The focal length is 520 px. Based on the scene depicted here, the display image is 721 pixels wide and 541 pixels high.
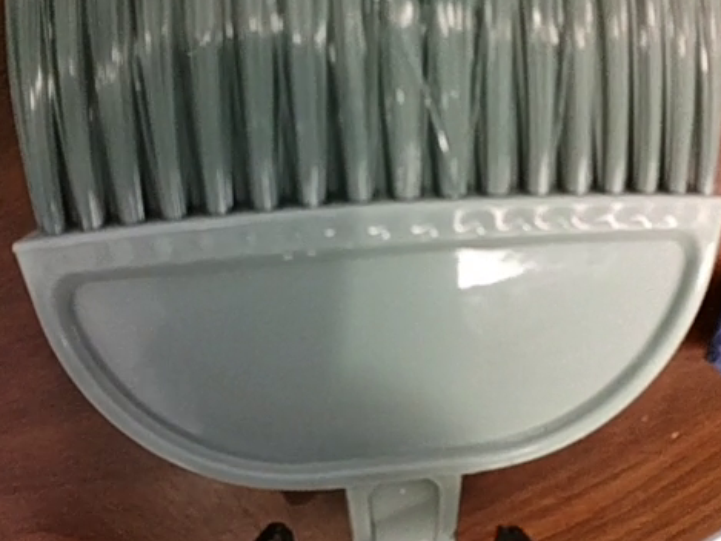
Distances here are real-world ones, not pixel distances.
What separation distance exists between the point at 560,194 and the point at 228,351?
5.9 centimetres

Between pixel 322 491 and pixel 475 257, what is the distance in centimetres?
5.8

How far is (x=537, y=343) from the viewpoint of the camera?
0.086m

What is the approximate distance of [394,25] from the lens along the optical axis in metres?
0.067

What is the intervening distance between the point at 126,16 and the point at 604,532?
0.507 feet

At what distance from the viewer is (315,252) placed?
0.252 feet

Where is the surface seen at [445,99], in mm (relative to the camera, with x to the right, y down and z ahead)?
(12, -24, 70)

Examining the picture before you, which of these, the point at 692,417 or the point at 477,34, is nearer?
the point at 477,34

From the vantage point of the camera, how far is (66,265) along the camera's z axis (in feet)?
0.242

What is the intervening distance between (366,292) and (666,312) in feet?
0.186

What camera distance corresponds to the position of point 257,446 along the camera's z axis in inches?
3.55

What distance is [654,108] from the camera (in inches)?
2.83

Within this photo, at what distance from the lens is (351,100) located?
71mm

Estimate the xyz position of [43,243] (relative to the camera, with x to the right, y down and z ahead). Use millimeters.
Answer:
(-51, -5, 72)

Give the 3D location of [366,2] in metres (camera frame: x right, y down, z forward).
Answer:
(0.001, -0.038, 0.066)

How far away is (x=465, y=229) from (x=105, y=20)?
0.063 m

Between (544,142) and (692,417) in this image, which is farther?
(692,417)

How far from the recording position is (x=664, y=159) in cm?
7.7

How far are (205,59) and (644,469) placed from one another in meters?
0.129

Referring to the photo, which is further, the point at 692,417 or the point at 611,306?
the point at 692,417

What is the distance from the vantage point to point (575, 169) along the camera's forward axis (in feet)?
0.247
